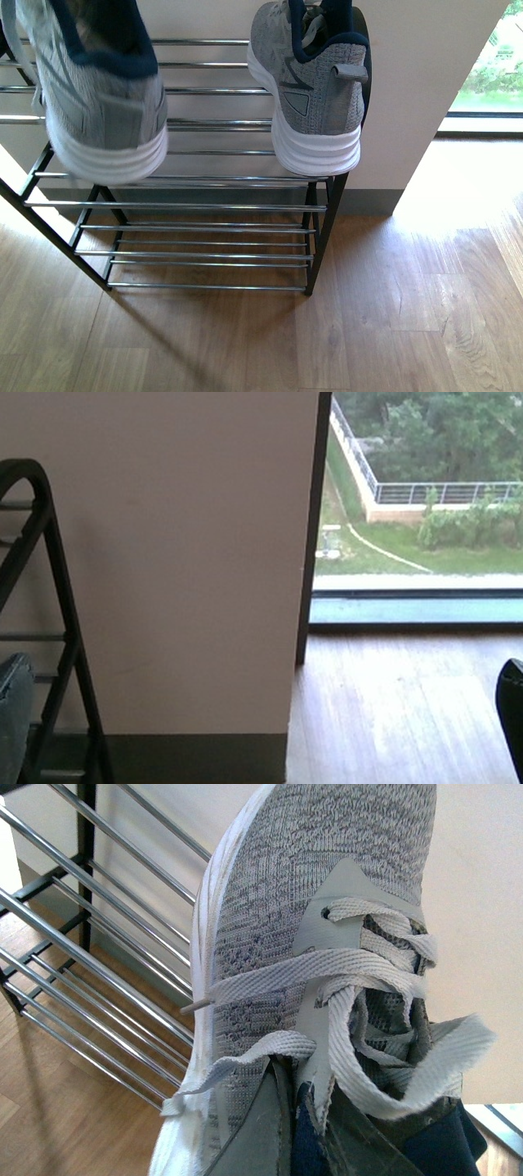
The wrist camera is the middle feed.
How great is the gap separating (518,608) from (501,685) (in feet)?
3.941

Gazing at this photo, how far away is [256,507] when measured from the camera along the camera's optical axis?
0.576m

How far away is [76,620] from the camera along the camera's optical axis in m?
0.587

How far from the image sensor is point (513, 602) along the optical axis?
121.8cm

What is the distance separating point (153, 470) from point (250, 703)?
1.200 ft

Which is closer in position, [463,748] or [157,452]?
[157,452]

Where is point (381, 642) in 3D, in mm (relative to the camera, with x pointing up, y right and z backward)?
(-111, 240, -1164)

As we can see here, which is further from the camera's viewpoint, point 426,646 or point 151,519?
point 426,646

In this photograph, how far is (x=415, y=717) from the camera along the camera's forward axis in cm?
101.0

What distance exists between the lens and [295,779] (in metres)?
0.906

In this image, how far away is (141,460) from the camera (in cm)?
52.8

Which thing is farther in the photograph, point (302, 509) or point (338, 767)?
point (338, 767)

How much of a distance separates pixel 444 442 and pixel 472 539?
0.225 metres

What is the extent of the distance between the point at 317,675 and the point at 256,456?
630mm

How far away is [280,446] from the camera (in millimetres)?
540

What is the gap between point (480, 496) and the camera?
1.058m

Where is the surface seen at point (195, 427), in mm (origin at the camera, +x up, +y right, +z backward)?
(152, -62, -517)

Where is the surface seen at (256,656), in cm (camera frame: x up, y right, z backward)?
(-8.5, -0.6, -71.2)

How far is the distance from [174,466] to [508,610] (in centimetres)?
89.9

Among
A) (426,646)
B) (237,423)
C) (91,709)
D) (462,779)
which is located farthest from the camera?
(426,646)

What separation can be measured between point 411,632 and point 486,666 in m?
0.155

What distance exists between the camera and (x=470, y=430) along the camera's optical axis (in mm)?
970

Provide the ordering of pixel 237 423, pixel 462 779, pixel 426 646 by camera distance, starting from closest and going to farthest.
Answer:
pixel 237 423, pixel 462 779, pixel 426 646
